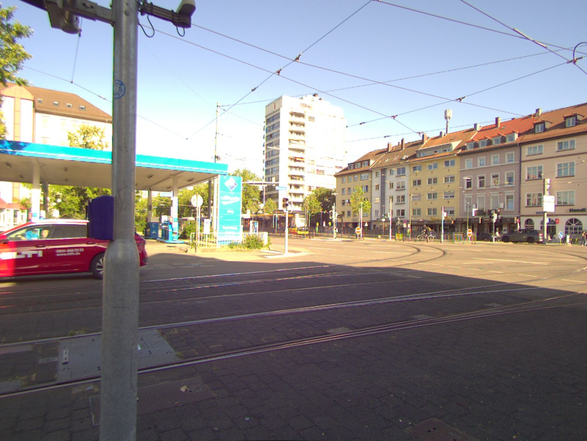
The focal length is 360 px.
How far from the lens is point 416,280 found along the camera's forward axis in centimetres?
899

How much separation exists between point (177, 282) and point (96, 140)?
51.2 m

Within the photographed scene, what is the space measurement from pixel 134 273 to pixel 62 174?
23.3 metres

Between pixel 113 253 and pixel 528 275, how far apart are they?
37.3 ft

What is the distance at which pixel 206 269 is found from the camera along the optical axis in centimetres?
1067

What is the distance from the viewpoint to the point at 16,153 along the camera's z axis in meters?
18.7

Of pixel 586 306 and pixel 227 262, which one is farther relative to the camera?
pixel 227 262

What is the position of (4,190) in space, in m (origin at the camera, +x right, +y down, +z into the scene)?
(-38.18, -3.81, 46.19)

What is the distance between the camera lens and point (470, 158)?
6275cm

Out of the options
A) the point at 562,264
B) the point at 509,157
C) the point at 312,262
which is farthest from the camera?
the point at 509,157

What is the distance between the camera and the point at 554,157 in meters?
52.3

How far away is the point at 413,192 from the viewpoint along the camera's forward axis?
238 ft

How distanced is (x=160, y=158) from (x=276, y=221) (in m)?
35.0

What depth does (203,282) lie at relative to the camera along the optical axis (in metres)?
8.24

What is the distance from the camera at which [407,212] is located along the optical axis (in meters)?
73.5

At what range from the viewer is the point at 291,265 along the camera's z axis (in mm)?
11836

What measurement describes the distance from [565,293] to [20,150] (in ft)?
74.6

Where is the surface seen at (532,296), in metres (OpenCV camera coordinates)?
(4.83, 1.47, 7.49)

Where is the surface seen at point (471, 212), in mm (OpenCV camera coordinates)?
(29876, -1337, 61835)

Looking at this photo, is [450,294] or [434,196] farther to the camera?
[434,196]

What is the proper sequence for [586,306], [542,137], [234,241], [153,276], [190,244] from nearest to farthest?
[586,306]
[153,276]
[190,244]
[234,241]
[542,137]

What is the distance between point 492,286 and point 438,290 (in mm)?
1698

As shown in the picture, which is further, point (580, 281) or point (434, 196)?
point (434, 196)
